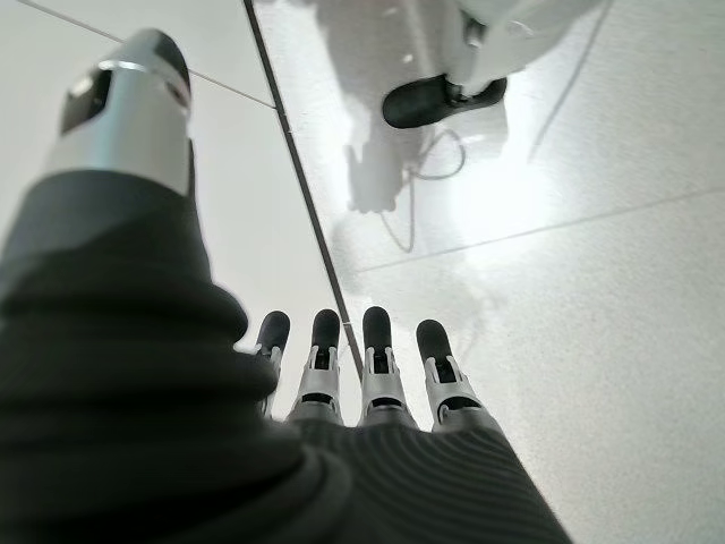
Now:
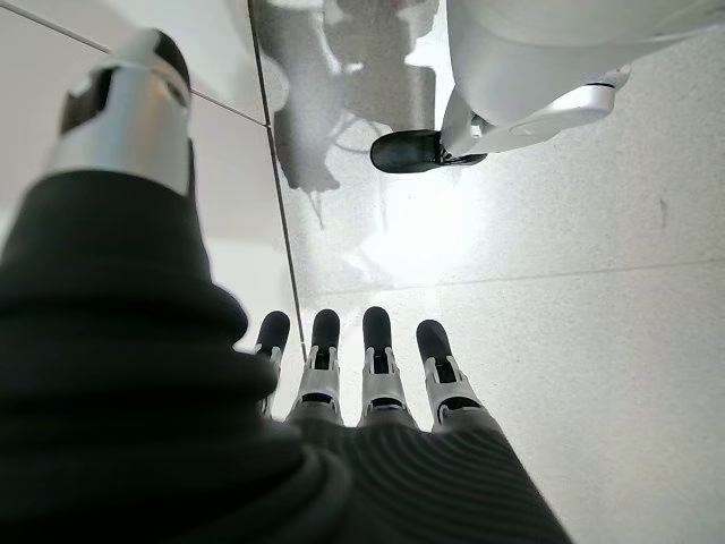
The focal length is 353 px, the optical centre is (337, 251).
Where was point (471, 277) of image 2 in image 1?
[517, 229]
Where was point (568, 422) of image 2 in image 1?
[673, 389]
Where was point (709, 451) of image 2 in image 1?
out of view
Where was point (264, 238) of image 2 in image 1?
[279, 206]
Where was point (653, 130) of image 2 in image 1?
[708, 22]
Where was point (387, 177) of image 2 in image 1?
[406, 138]
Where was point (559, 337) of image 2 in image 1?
[641, 285]
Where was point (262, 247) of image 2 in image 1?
[276, 213]
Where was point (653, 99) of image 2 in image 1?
out of view
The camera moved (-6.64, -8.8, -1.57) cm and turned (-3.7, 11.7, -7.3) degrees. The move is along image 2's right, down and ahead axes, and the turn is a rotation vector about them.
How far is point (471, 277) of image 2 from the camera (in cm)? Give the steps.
Same point in image 1: (517, 229)
Lens distortion: small
With the camera's turn undone = (517, 229) rotated by (3.7, -11.7, 7.3) degrees = (437, 226)
Shift in y = 226 - 277 = -51 px
Pixels from centre = 226 - 251 = -25 px
Depth = (focal length · move down - pixels from centre · move ahead) / shift = (353 · (-8.8) - (-25) · (-1.57)) / (-51) = (-3106.4 - 39.25) / (-51) = -3145.65 / (-51) = 61.7 cm
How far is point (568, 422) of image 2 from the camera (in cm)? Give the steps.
Same point in image 1: (673, 389)
Lens distortion: too large to triangulate
Depth ≈ 66.0 cm
